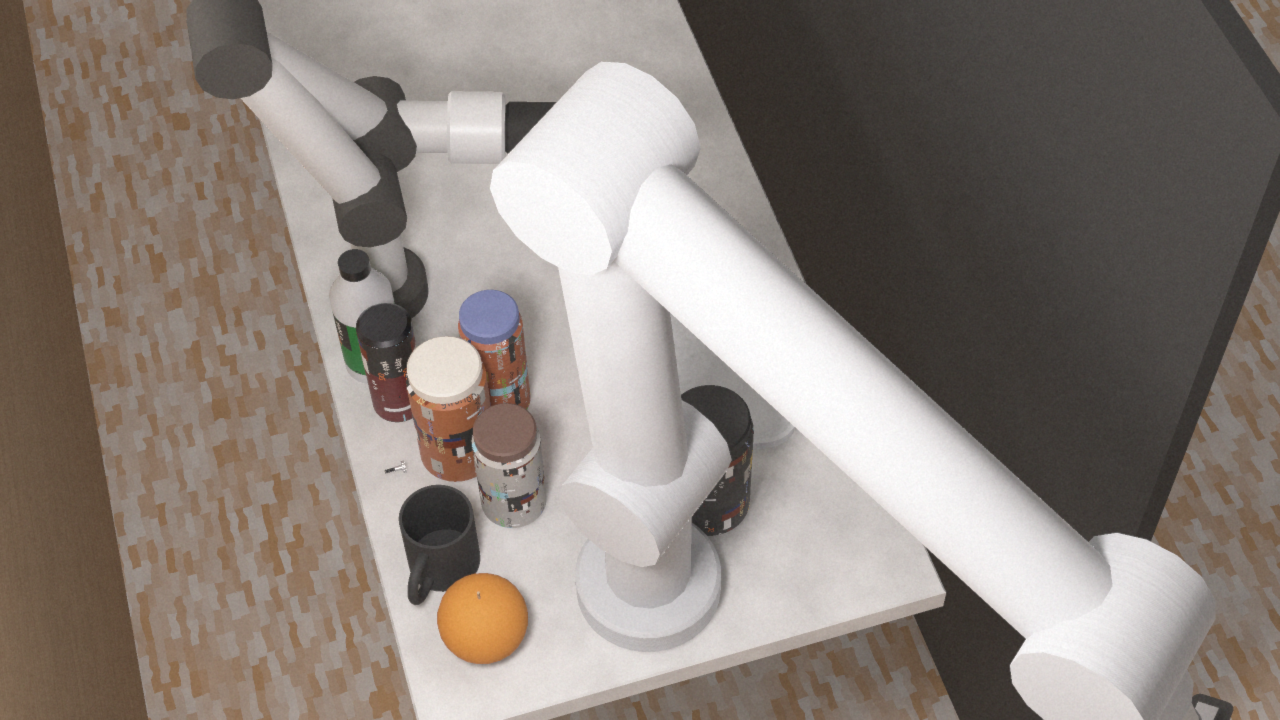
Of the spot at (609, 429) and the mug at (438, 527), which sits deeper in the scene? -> the mug at (438, 527)
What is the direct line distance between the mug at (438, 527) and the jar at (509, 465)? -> about 0.4 ft
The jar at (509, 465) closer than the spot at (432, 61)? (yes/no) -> yes
